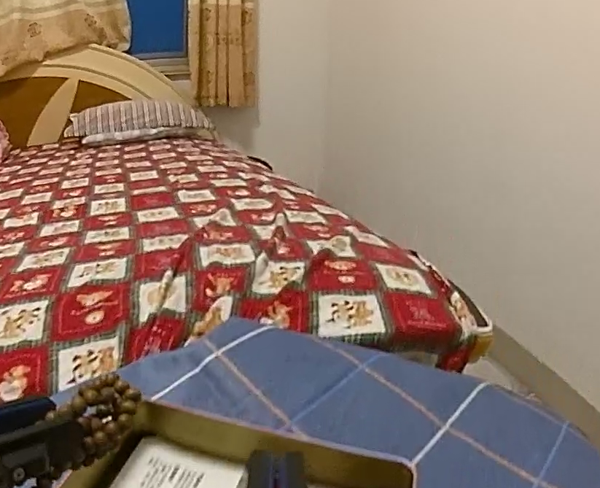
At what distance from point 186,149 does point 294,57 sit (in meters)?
1.107

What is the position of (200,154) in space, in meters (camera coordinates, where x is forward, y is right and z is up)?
(1.482, -0.331, 0.315)

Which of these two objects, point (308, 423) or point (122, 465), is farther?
point (308, 423)

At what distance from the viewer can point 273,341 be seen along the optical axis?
0.392m

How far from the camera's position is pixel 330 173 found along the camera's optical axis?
249.5 cm

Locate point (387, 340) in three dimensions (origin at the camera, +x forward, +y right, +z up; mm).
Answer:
(479, 97, -104)

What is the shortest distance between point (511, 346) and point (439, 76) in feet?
3.442

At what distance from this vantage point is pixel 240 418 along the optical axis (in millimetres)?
323

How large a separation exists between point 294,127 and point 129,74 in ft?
3.108

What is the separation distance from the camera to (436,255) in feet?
5.826

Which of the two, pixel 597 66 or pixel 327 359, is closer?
pixel 327 359

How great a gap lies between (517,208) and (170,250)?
119.0 centimetres

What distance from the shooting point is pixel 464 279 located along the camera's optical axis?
1.636m

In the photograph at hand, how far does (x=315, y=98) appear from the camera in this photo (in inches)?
96.96

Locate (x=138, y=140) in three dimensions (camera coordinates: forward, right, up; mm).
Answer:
(1762, -659, 460)

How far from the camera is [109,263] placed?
1.836 ft

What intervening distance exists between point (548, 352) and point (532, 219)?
43.4 centimetres

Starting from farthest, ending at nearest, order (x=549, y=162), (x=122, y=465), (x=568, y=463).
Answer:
1. (x=549, y=162)
2. (x=568, y=463)
3. (x=122, y=465)

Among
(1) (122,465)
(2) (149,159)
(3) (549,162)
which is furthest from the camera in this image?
(2) (149,159)

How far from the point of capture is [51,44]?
5.655ft

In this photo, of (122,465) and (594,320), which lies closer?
(122,465)

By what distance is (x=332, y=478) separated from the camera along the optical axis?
0.264 m

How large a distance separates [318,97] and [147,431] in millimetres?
2397
